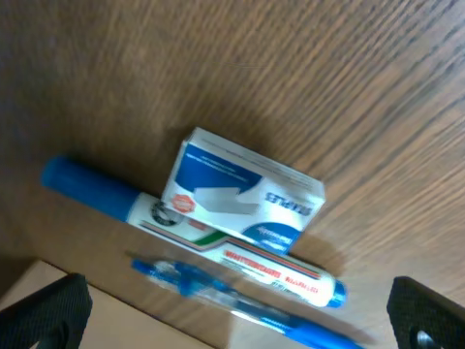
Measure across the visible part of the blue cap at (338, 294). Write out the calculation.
True size: about 1.1 cm
Endpoints: (334, 307), (343, 284)
Size in pixels = sqrt((343 - 334)^2 + (307 - 284)^2) = 25 px
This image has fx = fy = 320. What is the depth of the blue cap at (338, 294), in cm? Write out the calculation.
Distance = focal length * true size / size in pixels = 320 * 1.1 / 25 = 14.1 cm
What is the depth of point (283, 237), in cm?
12.0
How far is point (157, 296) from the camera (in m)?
0.188
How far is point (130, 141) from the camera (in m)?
0.126
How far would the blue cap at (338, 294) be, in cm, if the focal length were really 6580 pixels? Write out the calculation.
Distance = focal length * true size / size in pixels = 6580 * 1.1 / 25 = 289.5 cm
